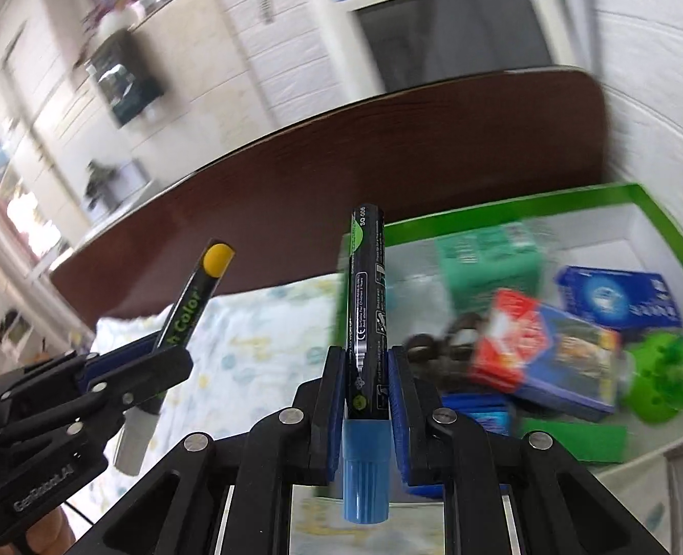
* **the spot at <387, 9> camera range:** 7.3 in.
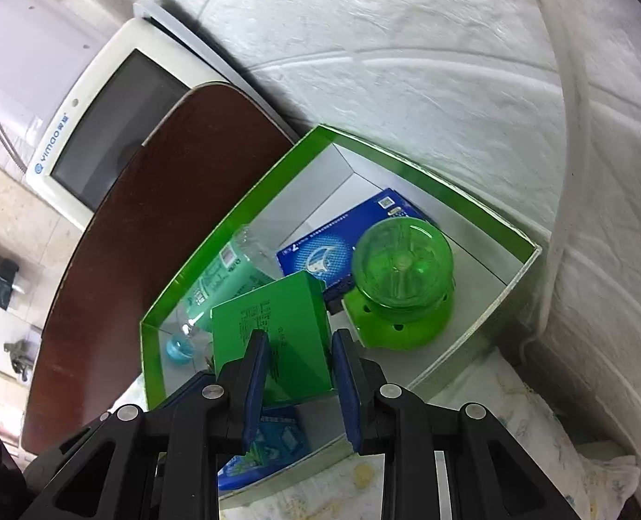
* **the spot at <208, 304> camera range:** 8.8 in.
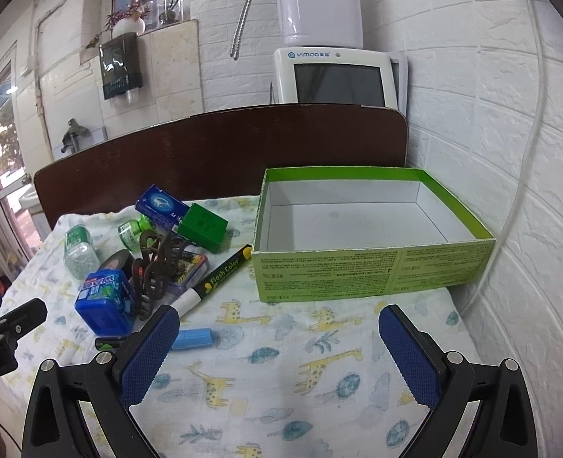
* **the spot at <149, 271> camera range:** 8.5 in.
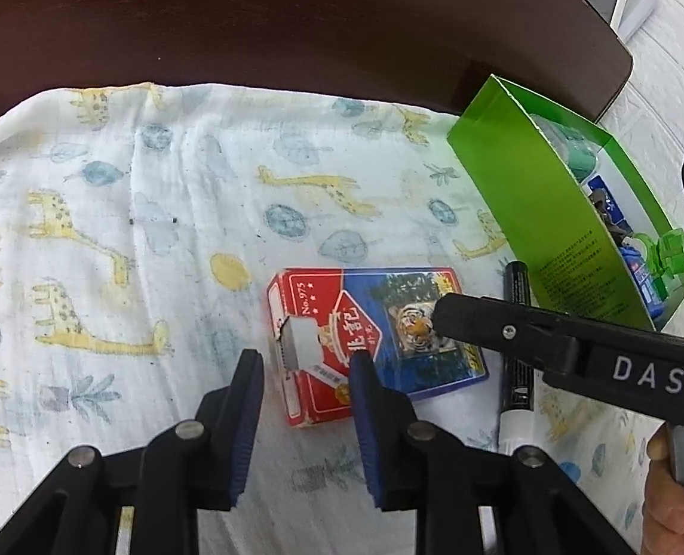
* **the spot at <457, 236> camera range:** 8.4 in.
